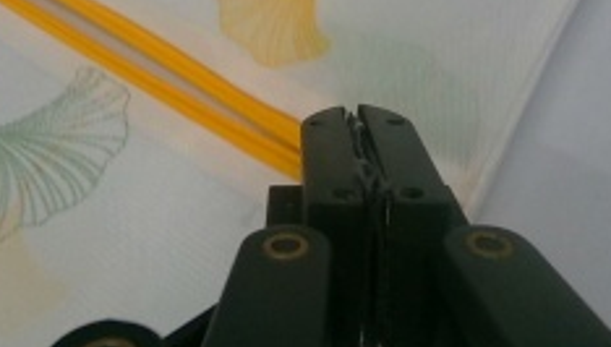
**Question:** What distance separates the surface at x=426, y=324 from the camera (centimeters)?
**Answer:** 7.5 centimetres

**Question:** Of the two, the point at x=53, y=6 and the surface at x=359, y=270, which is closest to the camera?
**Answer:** the surface at x=359, y=270

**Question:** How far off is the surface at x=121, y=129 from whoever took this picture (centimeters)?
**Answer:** 14.2 centimetres

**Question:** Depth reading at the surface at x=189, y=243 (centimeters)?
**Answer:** 11.8 centimetres

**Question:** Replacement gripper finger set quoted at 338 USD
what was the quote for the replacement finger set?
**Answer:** 338 USD

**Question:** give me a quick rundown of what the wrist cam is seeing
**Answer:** A black gripper points into the frame from the bottom, over a pale surface printed with yellow and green fan-shaped leaves. Two yellow-orange strips with a paler gap between them run diagonally from the upper left to the gripper tips. A plain whitish area is visible on the right.

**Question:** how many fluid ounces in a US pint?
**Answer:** 16 fluid ounces

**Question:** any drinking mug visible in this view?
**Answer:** No, no mug

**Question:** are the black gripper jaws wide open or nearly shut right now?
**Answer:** Nearly shut

